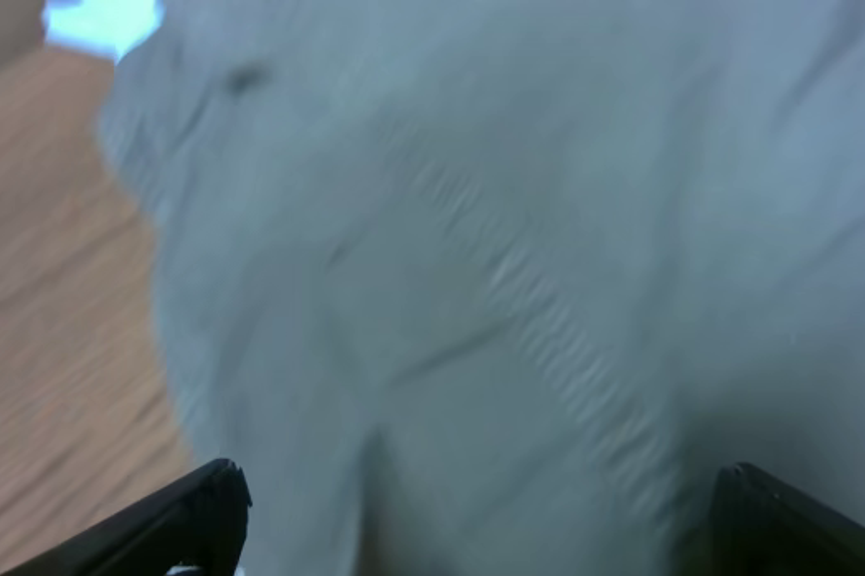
[request] Work out how far the pale grey cloth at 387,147 is from the camera's viewpoint.
A. 0.057 m B. 0.294 m C. 0.099 m D. 0.170 m
[reply] D.
[request] what's the in-plane offset to the pale grey cloth from the tool tip's line
A. 0.030 m right and 0.043 m up B. 0.030 m left and 0.043 m up C. 0.030 m right and 0.043 m down D. 0.030 m left and 0.043 m down
[reply] B.
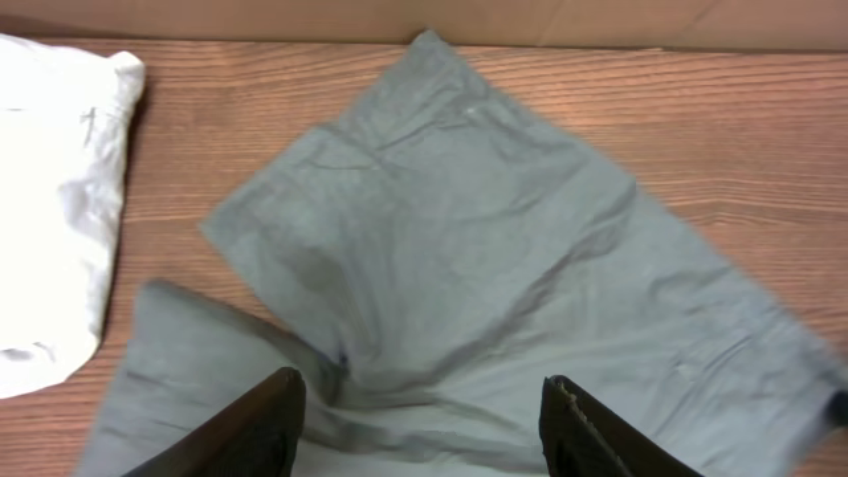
[request] Work out how far the cloth at 69,90 is from the camera's viewpoint.
A. 0.306 m B. 0.118 m C. 0.190 m
[reply] A.
[request] what's the in-plane offset to the cloth at 69,90 from the tool tip's line
A. 0.256 m left and 0.034 m down B. 0.256 m right and 0.034 m up C. 0.256 m right and 0.034 m down D. 0.256 m left and 0.034 m up
[reply] D.
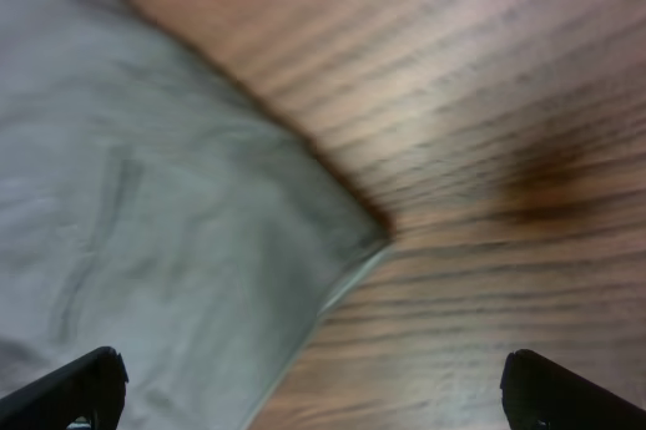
[request] Work out how far the pale grey cloth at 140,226 is from the camera's viewpoint.
A. 0.177 m B. 0.125 m C. 0.089 m
[reply] A.
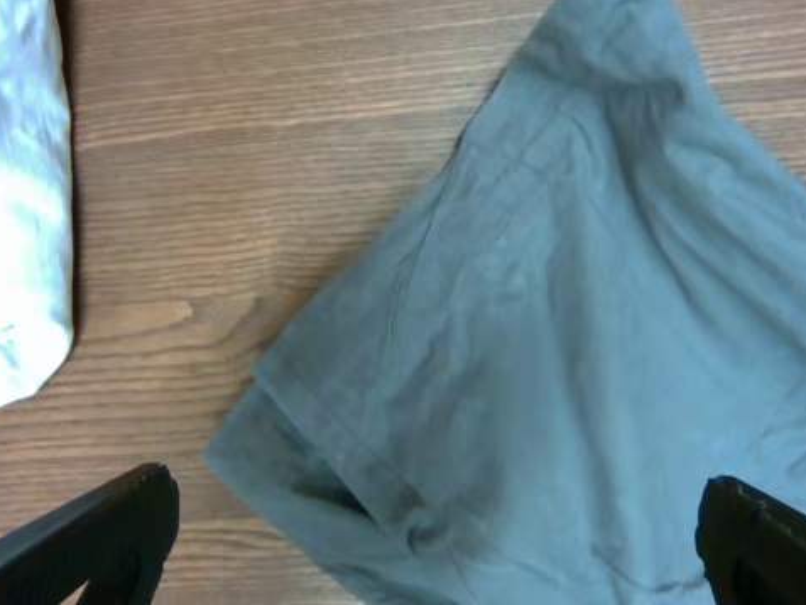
[request] Work out how far the cloth at 626,325 is from the camera's viewpoint.
A. 0.291 m B. 0.524 m C. 0.090 m D. 0.162 m
[reply] A.
